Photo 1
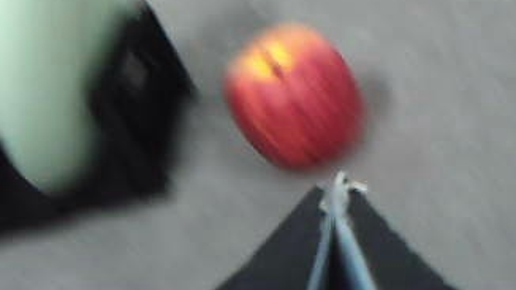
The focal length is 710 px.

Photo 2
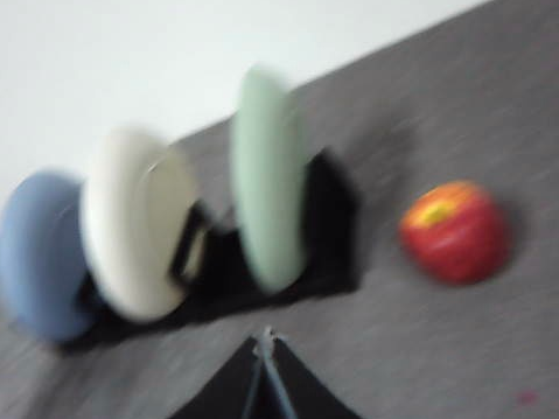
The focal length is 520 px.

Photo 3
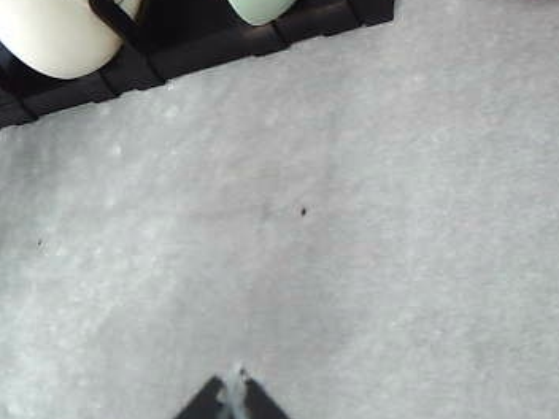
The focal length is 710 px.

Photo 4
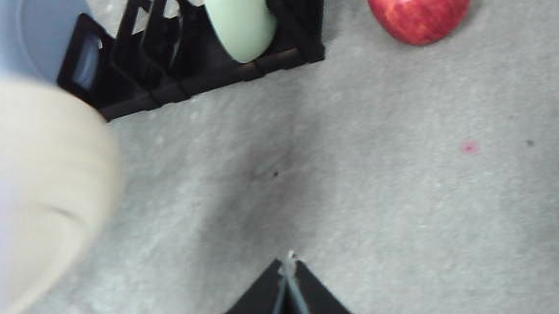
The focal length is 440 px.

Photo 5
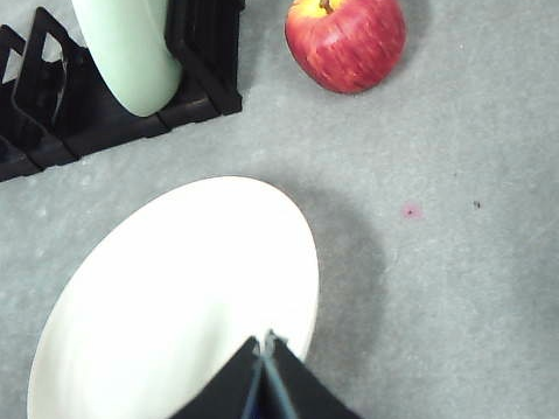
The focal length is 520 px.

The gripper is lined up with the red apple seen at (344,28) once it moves 4.5 centimeters to the right and 7.9 centimeters up.
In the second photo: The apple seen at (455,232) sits 27.6 centimeters from the gripper's fingertips.
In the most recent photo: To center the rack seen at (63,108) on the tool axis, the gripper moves 18.6 centimeters to the left and 1.6 centimeters up.
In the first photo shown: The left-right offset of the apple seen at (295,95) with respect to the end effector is 2.4 centimeters to the left.
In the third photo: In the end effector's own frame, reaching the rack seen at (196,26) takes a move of 2.8 centimeters to the left, 4.1 centimeters up and 37.7 centimeters forward.
